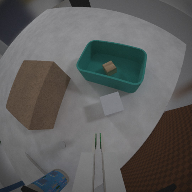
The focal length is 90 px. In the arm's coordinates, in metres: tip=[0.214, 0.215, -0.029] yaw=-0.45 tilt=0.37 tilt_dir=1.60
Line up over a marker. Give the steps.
Marker: pixel (36, 164)
Going straight down, the gripper lands at: (103, 131)
Offset right in the picture ≈ -0.226 m
Offset up in the picture ≈ -0.142 m
Picture right, in the arm's axes = (cos(yaw), sin(yaw)) = (cos(-0.45), sin(-0.45)) = (0.900, -0.435)
Picture up, in the arm's axes = (-sin(yaw), cos(yaw)) = (0.435, 0.900)
Move = offset right × picture right + offset up × picture up = -0.226 × (0.900, -0.435) + (-0.142) × (0.435, 0.900) = (-0.265, -0.029) m
Target = tip + move = (0.214, 0.215) + (-0.265, -0.029) = (-0.051, 0.186) m
Length of the move = √((-0.265)² + (-0.029)²) = 0.267 m
Lined up already (within 0.02 m)? 0.267 ≥ 0.02, so no
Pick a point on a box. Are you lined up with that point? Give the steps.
Box: pixel (37, 94)
Going straight down, the gripper lands at: (103, 131)
Offset right in the picture ≈ -0.121 m
Offset up in the picture ≈ 0.076 m
Picture right, in the arm's axes = (cos(yaw), sin(yaw)) = (cos(-0.45), sin(-0.45)) = (0.900, -0.435)
Picture up, in the arm's axes = (-sin(yaw), cos(yaw)) = (0.435, 0.900)
Move = offset right × picture right + offset up × picture up = -0.121 × (0.900, -0.435) + 0.076 × (0.435, 0.900) = (-0.076, 0.121) m
Target = tip + move = (0.214, 0.215) + (-0.076, 0.121) = (0.138, 0.336) m
Length of the move = √((-0.076)² + 0.121²) = 0.143 m
Lined up (within 0.02 m)? 0.143 ≥ 0.02, so no
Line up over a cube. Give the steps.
Cube: pixel (111, 104)
Going straight down, the gripper lands at: (103, 131)
Offset right in the picture ≈ 0.024 m
Offset up in the picture ≈ 0.060 m
Picture right, in the arm's axes = (cos(yaw), sin(yaw)) = (cos(-0.45), sin(-0.45)) = (0.900, -0.435)
Picture up, in the arm's axes = (-sin(yaw), cos(yaw)) = (0.435, 0.900)
Move = offset right × picture right + offset up × picture up = 0.024 × (0.900, -0.435) + 0.060 × (0.435, 0.900) = (0.048, 0.044) m
Target = tip + move = (0.214, 0.215) + (0.048, 0.044) = (0.262, 0.259) m
Length of the move = √(0.048² + 0.044²) = 0.065 m
Lined up already (within 0.02 m)? 0.065 ≥ 0.02, so no
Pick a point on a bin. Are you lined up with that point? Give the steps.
Bin: pixel (121, 58)
Going straight down, the gripper lands at: (103, 131)
Offset right in the picture ≈ 0.060 m
Offset up in the picture ≈ 0.198 m
Picture right, in the arm's axes = (cos(yaw), sin(yaw)) = (cos(-0.45), sin(-0.45)) = (0.900, -0.435)
Picture up, in the arm's axes = (-sin(yaw), cos(yaw)) = (0.435, 0.900)
Move = offset right × picture right + offset up × picture up = 0.060 × (0.900, -0.435) + 0.198 × (0.435, 0.900) = (0.140, 0.152) m
Target = tip + move = (0.214, 0.215) + (0.140, 0.152) = (0.354, 0.367) m
Length of the move = √(0.140² + 0.152²) = 0.207 m
Lined up (within 0.02 m)? 0.207 ≥ 0.02, so no
